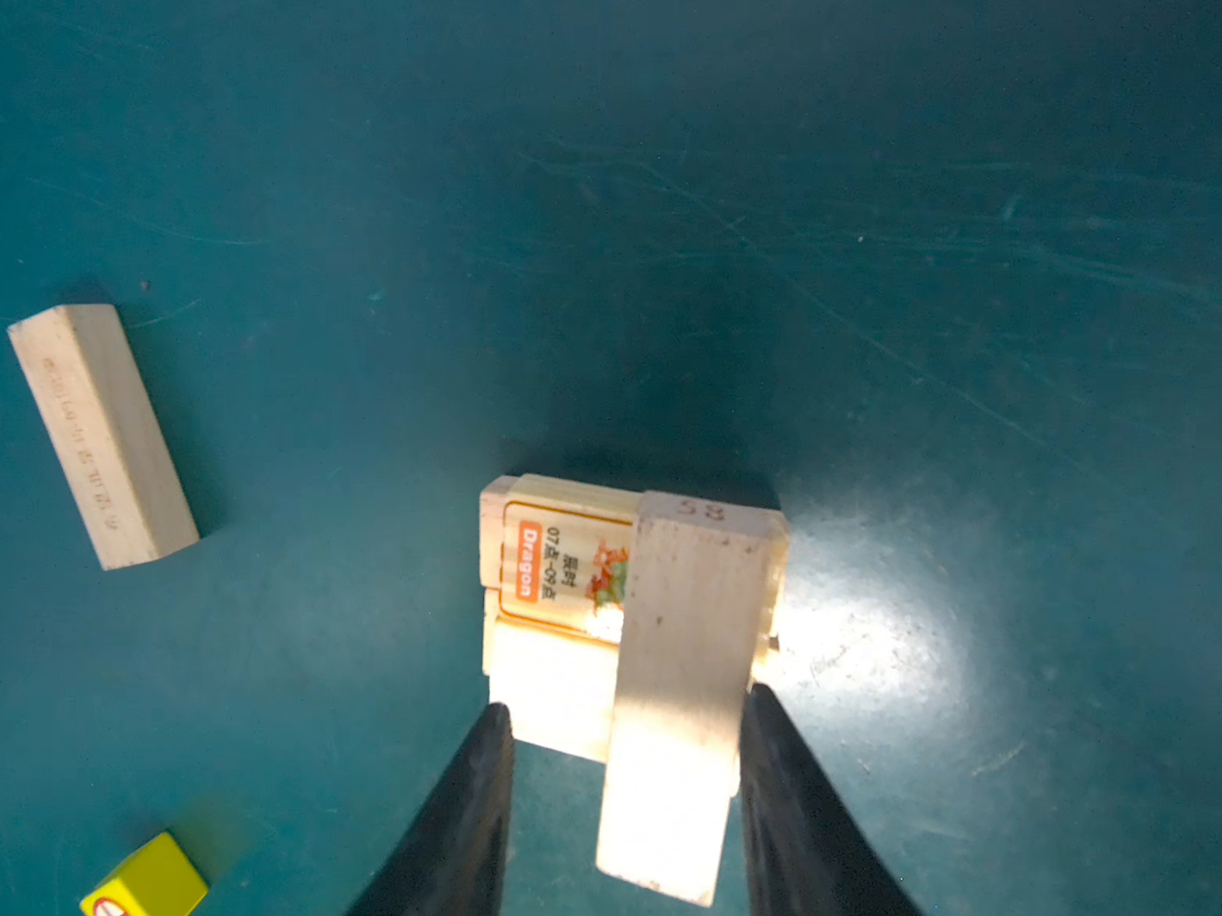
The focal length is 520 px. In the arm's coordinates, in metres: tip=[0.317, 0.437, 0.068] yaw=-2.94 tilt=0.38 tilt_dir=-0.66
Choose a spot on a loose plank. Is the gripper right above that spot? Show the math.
Loose plank: at (104, 436)
Where the gripper would land: (607, 698)
Gap right in the picture ~ -0.161 m
Gap up in the picture ~ 0.036 m
Picture right, in the arm's axes = (cos(yaw), sin(yaw)) = (cos(-2.94), sin(-2.94)) = (-0.980, -0.200)
Picture up, in the arm's axes = (-sin(yaw), cos(yaw)) = (0.200, -0.980)
Move = gap right * picture right + gap up * picture up = -0.161 * (-0.980, -0.200) + 0.036 * (0.200, -0.980) = (0.165, -0.003) m
Target = tip + move = (0.317, 0.437) + (0.165, -0.003) = (0.482, 0.434) m
Distance to move = sqrt(0.165**2 + (-0.003)**2) = 0.165 m
Lined up (within 0.02 m)? 0.165 >= 0.02, so no
